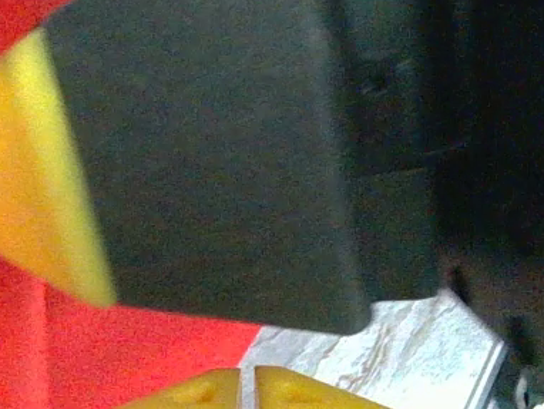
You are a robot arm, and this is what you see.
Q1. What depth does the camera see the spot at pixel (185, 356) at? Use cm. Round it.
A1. 13 centimetres

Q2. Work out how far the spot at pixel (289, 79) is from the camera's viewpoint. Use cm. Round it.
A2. 6 centimetres

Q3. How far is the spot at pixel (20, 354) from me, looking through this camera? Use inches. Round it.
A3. 4 inches

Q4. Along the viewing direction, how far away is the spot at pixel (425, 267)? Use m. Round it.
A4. 0.08 metres

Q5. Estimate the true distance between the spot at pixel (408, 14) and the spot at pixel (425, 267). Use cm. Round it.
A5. 3 centimetres

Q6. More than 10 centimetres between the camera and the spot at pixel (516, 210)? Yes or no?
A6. No

